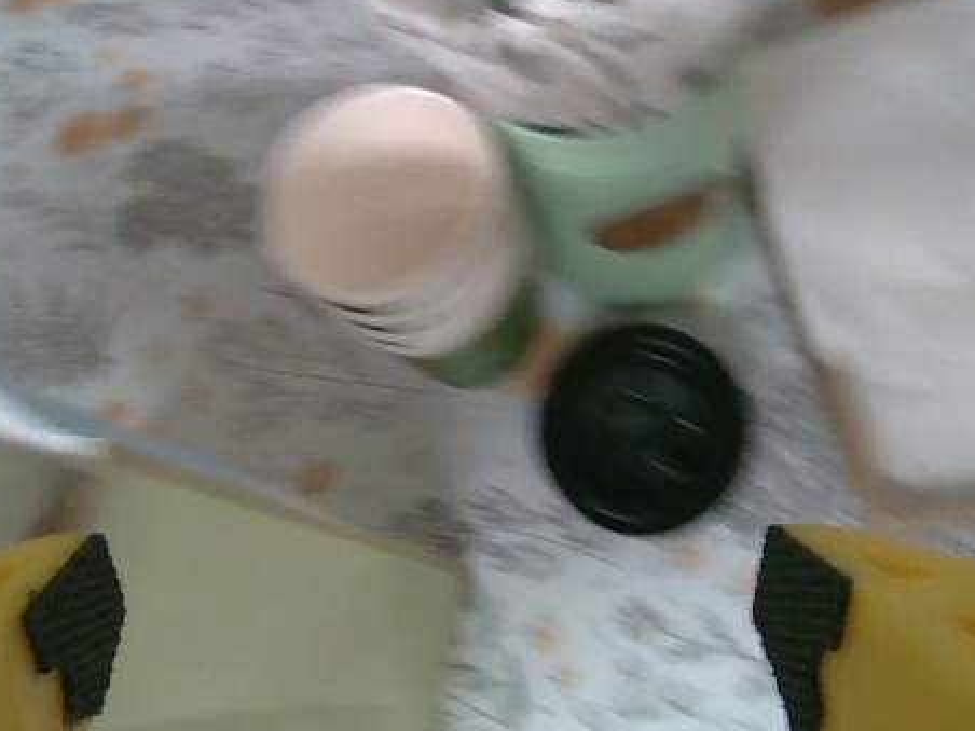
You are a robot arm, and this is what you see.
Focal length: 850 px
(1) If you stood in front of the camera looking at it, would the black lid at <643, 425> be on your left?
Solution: Yes.
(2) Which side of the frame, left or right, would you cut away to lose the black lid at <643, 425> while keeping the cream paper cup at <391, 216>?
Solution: Right.
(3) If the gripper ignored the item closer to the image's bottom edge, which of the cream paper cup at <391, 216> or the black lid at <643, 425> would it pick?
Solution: The cream paper cup.
